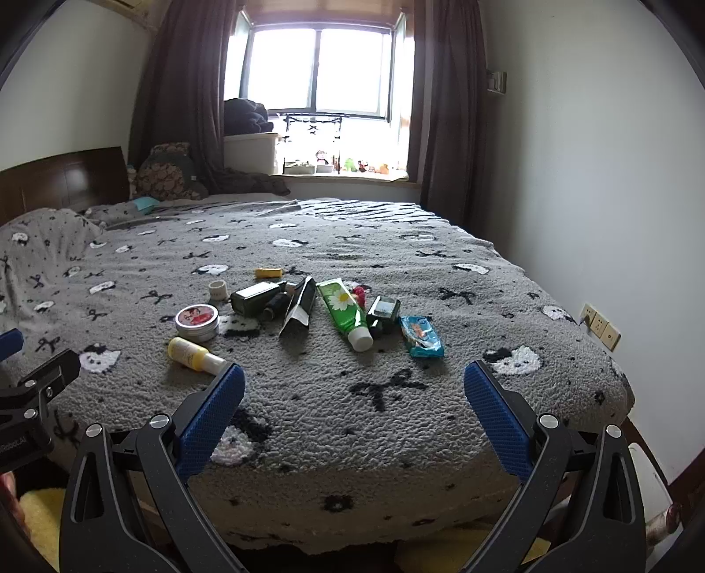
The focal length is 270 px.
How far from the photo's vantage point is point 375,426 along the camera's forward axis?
246 millimetres

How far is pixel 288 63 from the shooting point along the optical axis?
1.843m

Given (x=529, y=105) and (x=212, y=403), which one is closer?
(x=212, y=403)

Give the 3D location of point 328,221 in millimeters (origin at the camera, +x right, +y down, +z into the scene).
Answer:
(-80, -241, 942)

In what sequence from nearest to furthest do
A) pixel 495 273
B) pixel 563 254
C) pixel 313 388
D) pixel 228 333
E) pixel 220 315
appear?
1. pixel 313 388
2. pixel 228 333
3. pixel 220 315
4. pixel 495 273
5. pixel 563 254

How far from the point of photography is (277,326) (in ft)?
1.286

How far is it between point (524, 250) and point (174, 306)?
1716 millimetres

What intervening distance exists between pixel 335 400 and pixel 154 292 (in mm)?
455

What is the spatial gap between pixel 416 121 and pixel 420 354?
6.071 ft

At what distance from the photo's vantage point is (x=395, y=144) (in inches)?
83.09

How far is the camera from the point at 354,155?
231.9 cm

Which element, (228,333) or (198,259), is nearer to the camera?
(228,333)

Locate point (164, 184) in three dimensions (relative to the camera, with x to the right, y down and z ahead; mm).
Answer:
(-1240, -700, 1389)

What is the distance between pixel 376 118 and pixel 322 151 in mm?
611

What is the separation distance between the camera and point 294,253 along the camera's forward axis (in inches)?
26.05

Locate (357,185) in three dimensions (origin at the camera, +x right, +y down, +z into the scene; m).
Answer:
(0.041, -0.713, 1.759)

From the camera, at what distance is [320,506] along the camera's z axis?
0.639ft

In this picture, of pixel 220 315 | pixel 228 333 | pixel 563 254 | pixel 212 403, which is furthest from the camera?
pixel 563 254

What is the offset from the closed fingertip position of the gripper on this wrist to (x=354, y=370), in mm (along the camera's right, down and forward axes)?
(3, 58, 184)

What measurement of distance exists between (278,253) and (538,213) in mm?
1431

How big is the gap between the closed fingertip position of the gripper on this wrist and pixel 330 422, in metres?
0.153

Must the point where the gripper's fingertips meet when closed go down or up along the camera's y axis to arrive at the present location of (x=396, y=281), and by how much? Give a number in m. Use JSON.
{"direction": "up", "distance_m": 0.053}

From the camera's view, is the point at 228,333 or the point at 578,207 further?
the point at 578,207

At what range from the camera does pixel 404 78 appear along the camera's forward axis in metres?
1.677

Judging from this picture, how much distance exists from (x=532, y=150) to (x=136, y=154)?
2.642 m

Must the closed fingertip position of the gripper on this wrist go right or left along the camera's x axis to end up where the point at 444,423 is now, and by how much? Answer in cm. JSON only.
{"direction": "right", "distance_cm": 9.4}

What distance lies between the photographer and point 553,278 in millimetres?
1169
